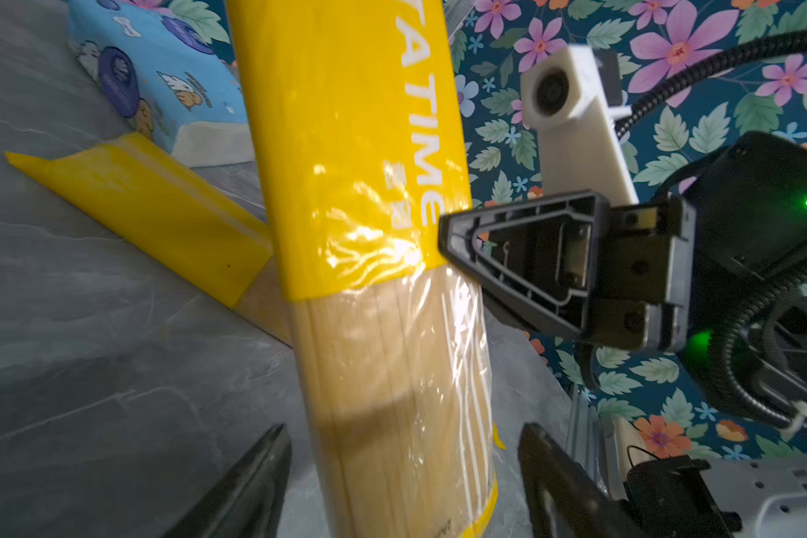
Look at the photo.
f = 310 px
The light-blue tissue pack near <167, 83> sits 32.3 cm from the gripper's fingertips.
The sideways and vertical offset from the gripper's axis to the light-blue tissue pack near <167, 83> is 19.7 cm left and 10.0 cm up.
